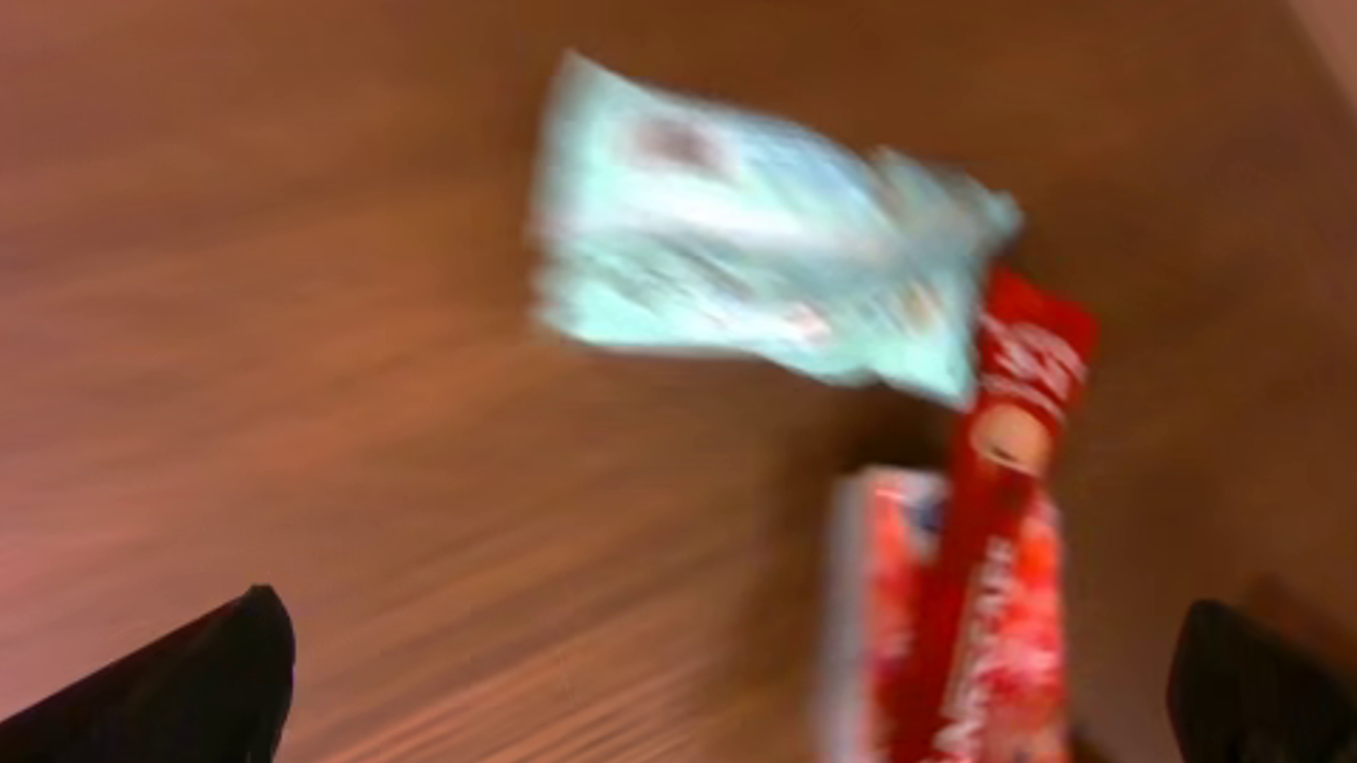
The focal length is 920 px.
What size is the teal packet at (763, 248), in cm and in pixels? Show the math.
Actual span: about 12.4 cm
Opposite edges: (539, 187), (976, 307)
Apparent span = sqrt((976 - 539)^2 + (307 - 187)^2) = 453 px
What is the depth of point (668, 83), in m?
0.272
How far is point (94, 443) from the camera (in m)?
0.200
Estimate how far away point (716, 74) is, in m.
0.278
